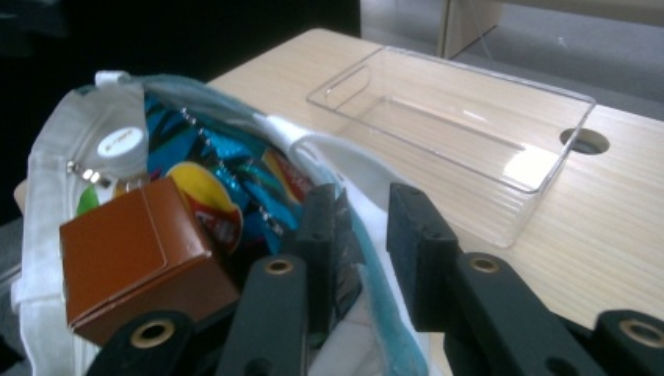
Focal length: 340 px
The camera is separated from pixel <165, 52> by 1235 mm.
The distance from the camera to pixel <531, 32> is 1922 mm.
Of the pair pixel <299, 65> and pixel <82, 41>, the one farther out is pixel <82, 41>.
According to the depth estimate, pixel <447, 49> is 1755 mm from the camera.
